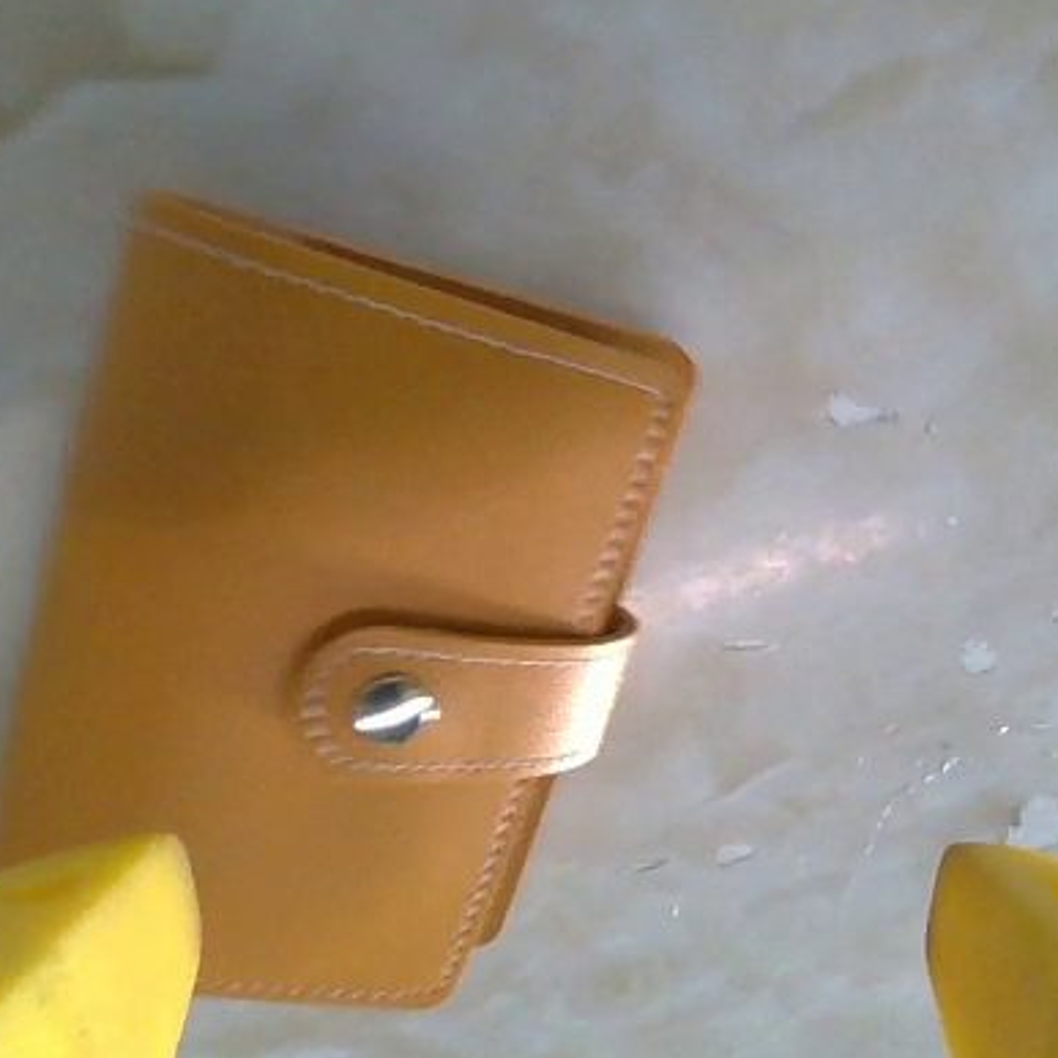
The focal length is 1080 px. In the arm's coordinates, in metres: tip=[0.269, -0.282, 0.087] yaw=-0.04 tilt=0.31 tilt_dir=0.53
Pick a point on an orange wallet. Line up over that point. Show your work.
Orange wallet: at (332, 638)
Spot straight below the gripper: (461, 663)
Offset right in the image ~ -0.016 m
Offset up in the image ~ 0.004 m
Image right, in the arm's axes = (cos(yaw), sin(yaw)) = (cos(-0.04), sin(-0.04)) = (0.999, -0.040)
Image up, in the arm's axes = (-sin(yaw), cos(yaw)) = (0.040, 0.999)
Move = offset right * image right + offset up * image up = -0.016 * (0.999, -0.040) + 0.004 * (0.040, 0.999) = (-0.016, 0.005) m
Goal = tip + move = (0.269, -0.282) + (-0.016, 0.005) = (0.253, -0.277) m
Length of the move = sqrt((-0.016)**2 + 0.005**2) = 0.017 m
Lined up to begin with (within 0.02 m)? 0.017 < 0.02, so yes
